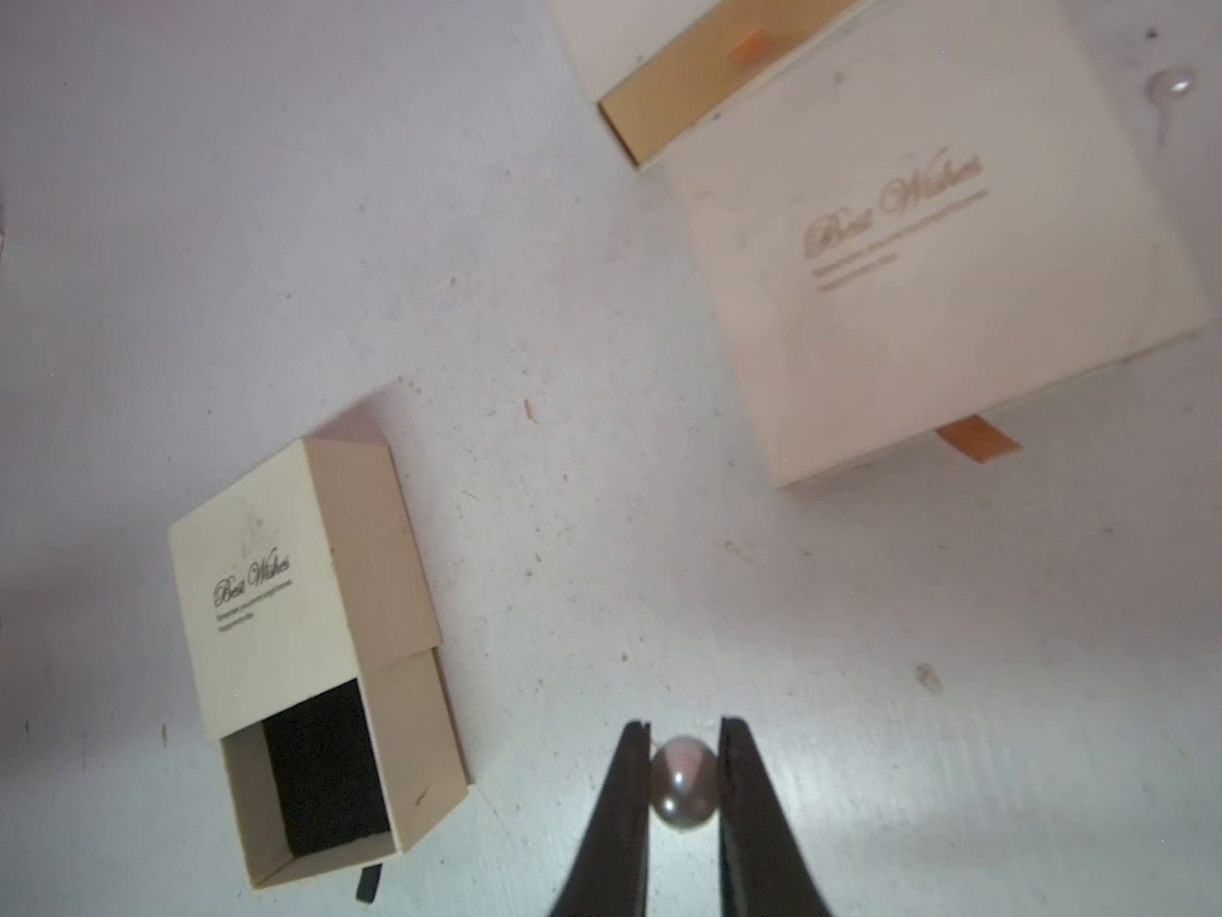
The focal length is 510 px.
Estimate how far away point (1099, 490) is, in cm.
13.6
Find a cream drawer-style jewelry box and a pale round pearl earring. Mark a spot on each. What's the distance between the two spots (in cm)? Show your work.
Cream drawer-style jewelry box: at (314, 651), depth ≈ 17.3 cm
Pale round pearl earring: at (683, 781), depth ≈ 9.4 cm
Difference in the image plane ≈ 12.4 cm
Depth difference = 17.3 - 9.4 = 7.9 cm
Straight-line distance = sqrt(difference in the image plane^2 + depth difference^2) = sqrt(12.4^2 + 7.9^2) = 14.7 cm
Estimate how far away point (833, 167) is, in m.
0.13
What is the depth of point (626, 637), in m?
0.17
